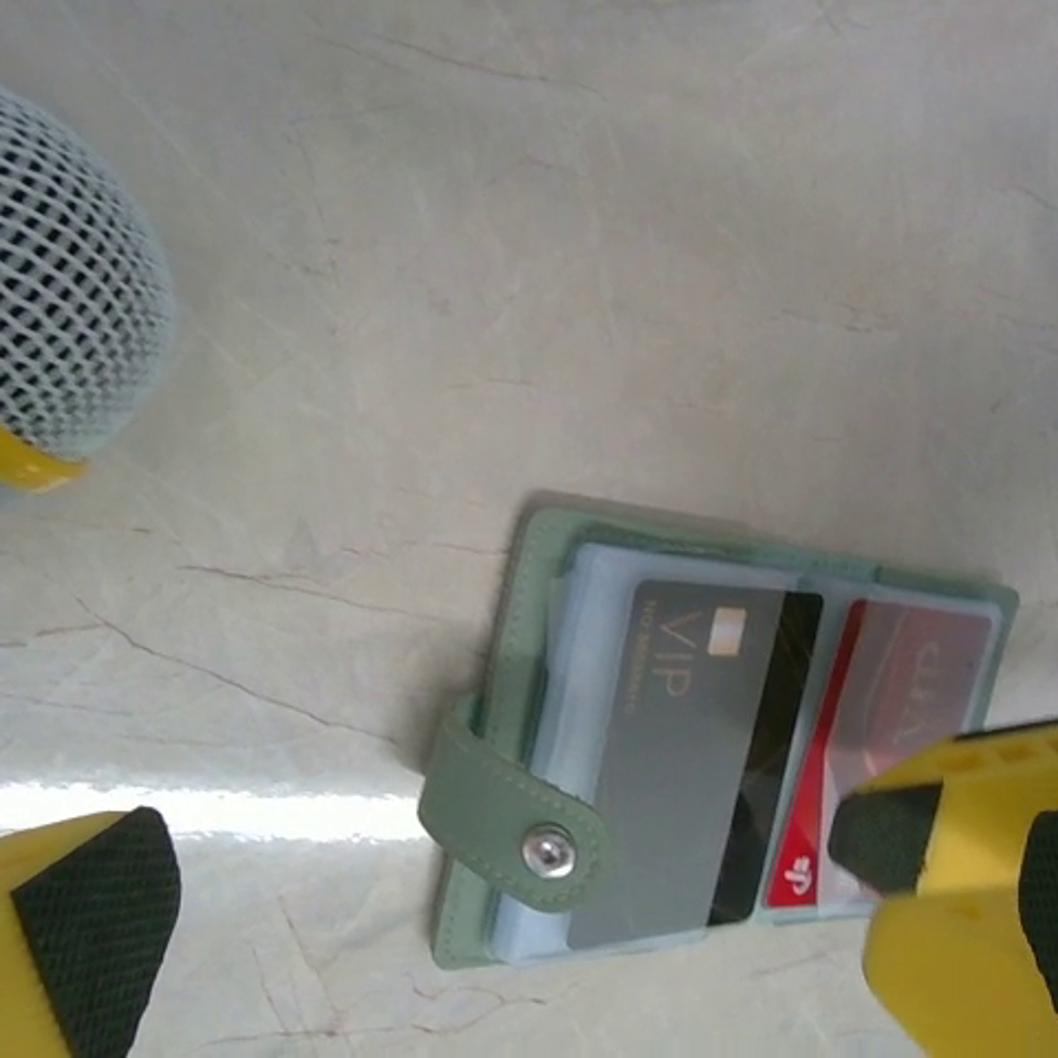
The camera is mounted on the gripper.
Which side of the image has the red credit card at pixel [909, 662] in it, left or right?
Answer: Right.
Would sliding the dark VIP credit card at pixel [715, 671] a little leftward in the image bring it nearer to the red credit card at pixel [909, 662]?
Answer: No.
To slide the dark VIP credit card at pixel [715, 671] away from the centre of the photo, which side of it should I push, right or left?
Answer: Left.
